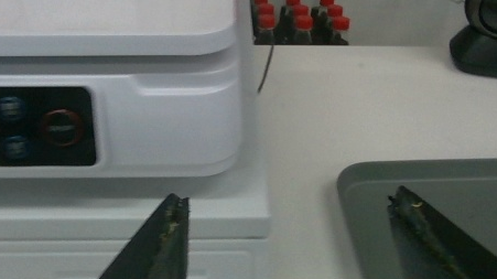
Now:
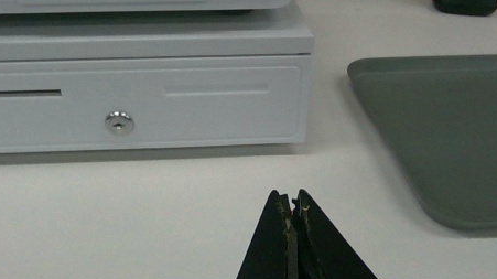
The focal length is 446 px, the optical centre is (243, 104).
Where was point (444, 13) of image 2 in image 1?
[465, 74]
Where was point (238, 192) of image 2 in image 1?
out of view
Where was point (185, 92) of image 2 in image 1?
[86, 277]
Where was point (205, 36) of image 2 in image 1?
[106, 214]
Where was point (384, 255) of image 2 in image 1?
out of view
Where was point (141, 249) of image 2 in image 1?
out of view
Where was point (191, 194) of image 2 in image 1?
out of view
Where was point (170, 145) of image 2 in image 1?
out of view
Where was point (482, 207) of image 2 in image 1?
out of view
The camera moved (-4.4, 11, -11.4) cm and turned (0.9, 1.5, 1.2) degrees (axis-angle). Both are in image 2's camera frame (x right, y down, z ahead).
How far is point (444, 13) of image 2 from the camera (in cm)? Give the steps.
In image 1: (465, 74)
Lens distortion: small
With the camera's turn undone = (465, 74) rotated by (-0.9, -1.5, -1.2) degrees = (450, 77)
Shift in y = 77 - 13 = 64 px
Pixels from centre = 77 - 104 = -27 px
Depth = (focal length * move down - pixels from centre * move ahead) / shift = (446 * 11 - (-27) * (-11.4)) / 64 = (4906 - 307.8) / 64 = 4598.2 / 64 = 71.8 cm
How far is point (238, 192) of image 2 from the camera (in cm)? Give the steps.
In image 1: out of view, so can't triangulate
Depth by eye: about 35.1 cm
